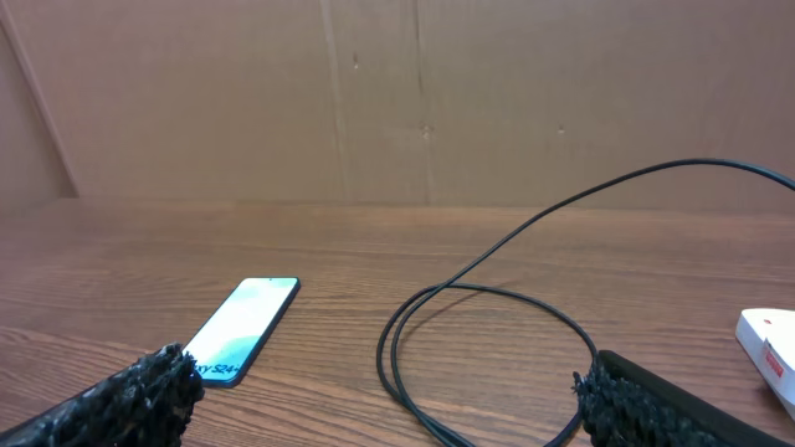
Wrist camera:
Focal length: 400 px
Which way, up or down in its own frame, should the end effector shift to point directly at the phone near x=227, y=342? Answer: down
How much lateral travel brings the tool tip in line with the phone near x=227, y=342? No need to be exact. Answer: left 16 centimeters
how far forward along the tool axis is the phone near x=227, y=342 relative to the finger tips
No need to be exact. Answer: roughly 23 centimeters
